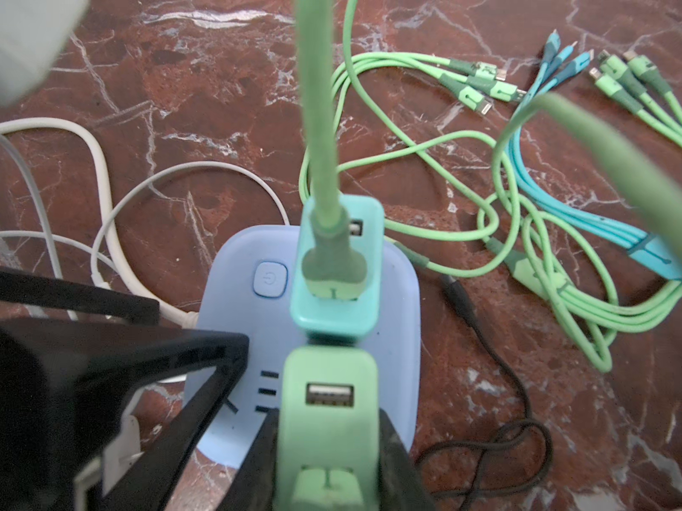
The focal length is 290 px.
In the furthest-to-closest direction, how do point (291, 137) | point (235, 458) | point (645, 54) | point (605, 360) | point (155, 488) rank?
1. point (645, 54)
2. point (291, 137)
3. point (605, 360)
4. point (235, 458)
5. point (155, 488)

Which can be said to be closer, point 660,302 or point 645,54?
point 660,302

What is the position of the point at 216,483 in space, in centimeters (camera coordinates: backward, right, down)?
(-13.4, -6.0, 10.2)

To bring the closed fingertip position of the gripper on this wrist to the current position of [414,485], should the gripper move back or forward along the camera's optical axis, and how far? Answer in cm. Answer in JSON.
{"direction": "back", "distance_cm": 3.0}

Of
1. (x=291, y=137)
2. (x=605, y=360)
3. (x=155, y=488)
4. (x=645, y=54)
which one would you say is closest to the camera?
(x=155, y=488)

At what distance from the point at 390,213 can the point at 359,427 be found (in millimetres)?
127

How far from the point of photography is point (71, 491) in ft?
0.148

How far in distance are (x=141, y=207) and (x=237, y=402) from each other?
134 millimetres

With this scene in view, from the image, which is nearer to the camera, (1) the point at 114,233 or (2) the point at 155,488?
(2) the point at 155,488

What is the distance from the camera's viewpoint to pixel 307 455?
0.070 metres

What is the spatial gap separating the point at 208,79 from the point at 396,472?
247 millimetres

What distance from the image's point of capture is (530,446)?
5.68 inches

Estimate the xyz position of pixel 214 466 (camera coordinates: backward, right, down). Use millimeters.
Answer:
(-136, -62, 96)

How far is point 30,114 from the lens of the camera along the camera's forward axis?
0.195 m

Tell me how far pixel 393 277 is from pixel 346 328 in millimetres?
49

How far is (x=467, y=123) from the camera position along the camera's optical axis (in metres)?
0.201

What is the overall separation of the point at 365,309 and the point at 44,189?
0.232 meters

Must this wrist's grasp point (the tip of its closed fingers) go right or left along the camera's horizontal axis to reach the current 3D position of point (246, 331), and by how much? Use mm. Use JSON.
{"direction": "left", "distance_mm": 34}

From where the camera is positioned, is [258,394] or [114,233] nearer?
[258,394]

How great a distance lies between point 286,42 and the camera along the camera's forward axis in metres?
0.220

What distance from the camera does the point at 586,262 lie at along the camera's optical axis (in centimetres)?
17.4

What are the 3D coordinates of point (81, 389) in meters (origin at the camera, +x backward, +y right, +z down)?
(-0.047, -0.045, 0.022)

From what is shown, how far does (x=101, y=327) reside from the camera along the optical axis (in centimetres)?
6.1

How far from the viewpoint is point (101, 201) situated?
173 mm

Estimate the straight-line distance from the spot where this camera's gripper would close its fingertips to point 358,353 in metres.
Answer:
0.033

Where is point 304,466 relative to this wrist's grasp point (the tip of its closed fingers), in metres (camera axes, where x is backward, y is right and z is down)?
(0.024, -0.002, -0.003)

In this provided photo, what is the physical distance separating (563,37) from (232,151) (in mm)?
255
